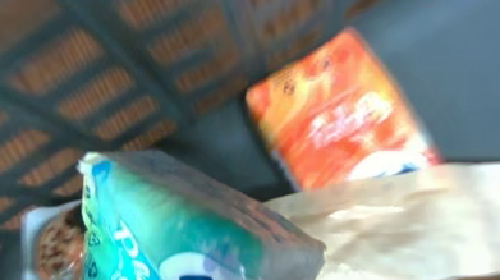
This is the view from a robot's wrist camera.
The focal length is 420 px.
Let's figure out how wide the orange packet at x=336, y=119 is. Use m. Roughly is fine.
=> 0.05 m
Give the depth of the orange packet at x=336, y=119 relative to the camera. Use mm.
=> 159 mm
